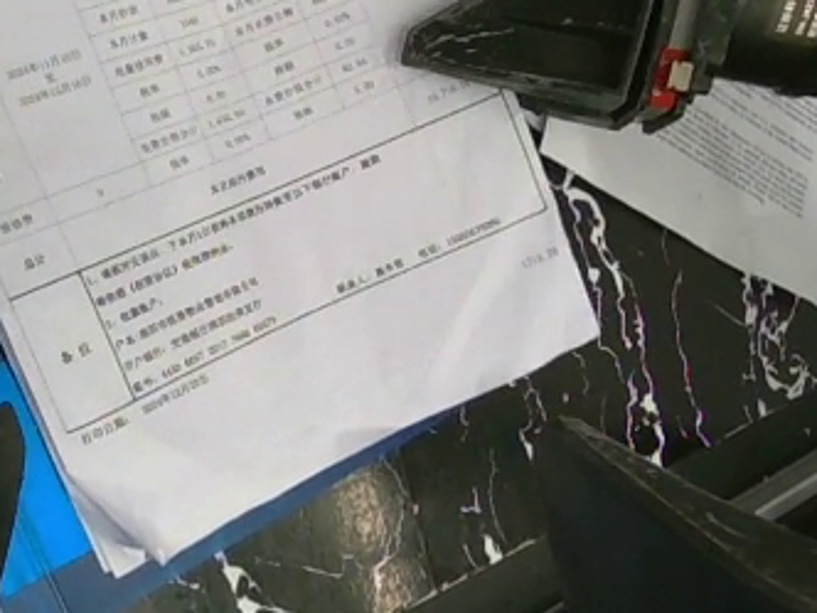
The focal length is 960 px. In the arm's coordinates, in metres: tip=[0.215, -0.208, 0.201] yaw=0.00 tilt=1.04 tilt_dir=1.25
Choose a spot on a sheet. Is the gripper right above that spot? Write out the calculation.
Sheet: at (262, 244)
Going straight down, the gripper lands at: (11, 418)
Offset right in the picture ≈ 0.087 m
Offset up in the picture ≈ 0.065 m
Picture right, in the arm's axes = (cos(yaw), sin(yaw)) = (cos(0.00), sin(0.00)) = (1.000, 0.000)
Picture up, in the arm's axes = (-sin(yaw), cos(yaw)) = (0.000, 1.000)
Move = offset right × picture right + offset up × picture up = 0.087 × (1.000, 0.000) + 0.065 × (0.000, 1.000) = (0.087, 0.065) m
Goal = tip + move = (0.215, -0.208) + (0.087, 0.065) = (0.302, -0.143) m
Length of the move = √(0.087² + 0.065²) = 0.109 m
Lined up (within 0.02 m)? 0.109 ≥ 0.02, so no
